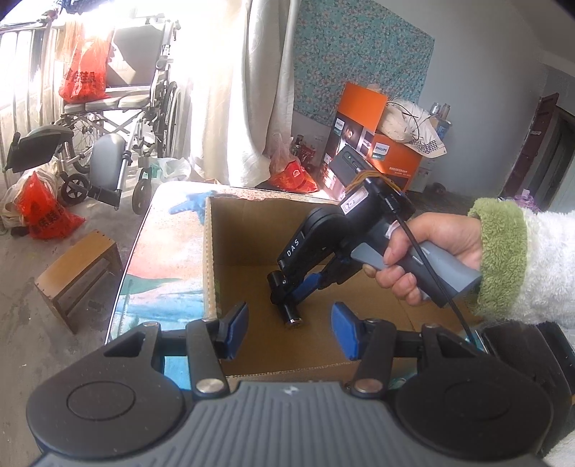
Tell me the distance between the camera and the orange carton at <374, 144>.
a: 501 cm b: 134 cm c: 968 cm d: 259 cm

b: 134 cm

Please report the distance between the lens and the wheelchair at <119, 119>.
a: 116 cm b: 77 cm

a: 116 cm

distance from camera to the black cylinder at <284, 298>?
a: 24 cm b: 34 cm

b: 34 cm

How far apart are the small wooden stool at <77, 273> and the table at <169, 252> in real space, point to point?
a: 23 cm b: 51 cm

b: 51 cm

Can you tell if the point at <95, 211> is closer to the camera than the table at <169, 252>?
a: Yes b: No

b: No

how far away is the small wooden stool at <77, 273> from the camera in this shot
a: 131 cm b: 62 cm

b: 62 cm

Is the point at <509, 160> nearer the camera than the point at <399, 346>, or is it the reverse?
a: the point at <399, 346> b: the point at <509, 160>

a: the point at <399, 346>

